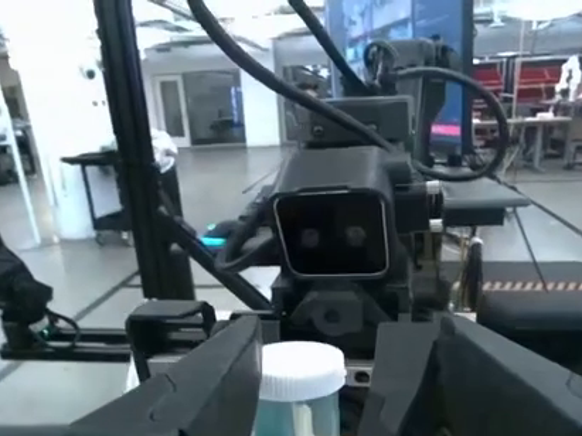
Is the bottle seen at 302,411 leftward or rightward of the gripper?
From what I can see, left.
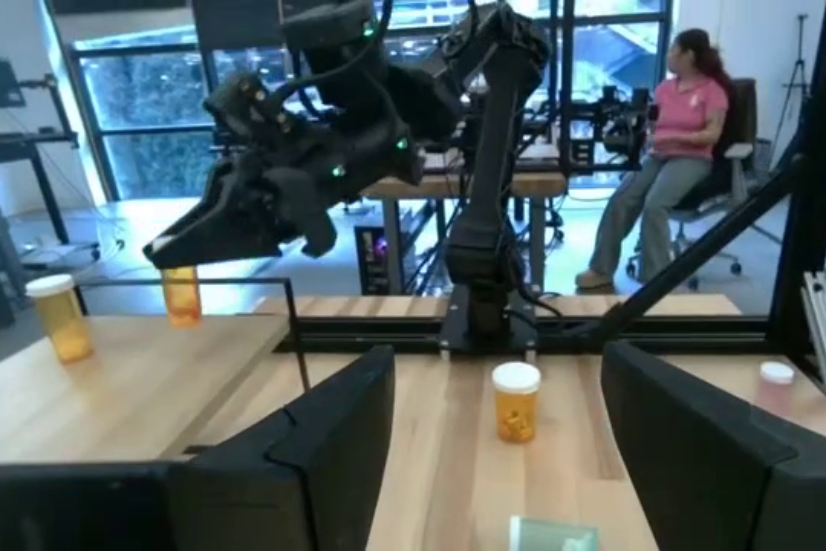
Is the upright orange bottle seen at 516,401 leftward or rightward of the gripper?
From what I can see, right.
